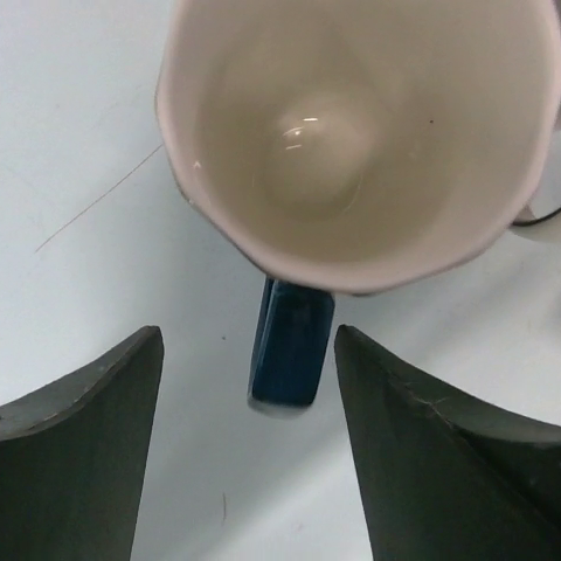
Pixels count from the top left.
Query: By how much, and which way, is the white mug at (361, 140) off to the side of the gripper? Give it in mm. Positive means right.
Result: 47
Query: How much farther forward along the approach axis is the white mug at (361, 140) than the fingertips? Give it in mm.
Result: 84
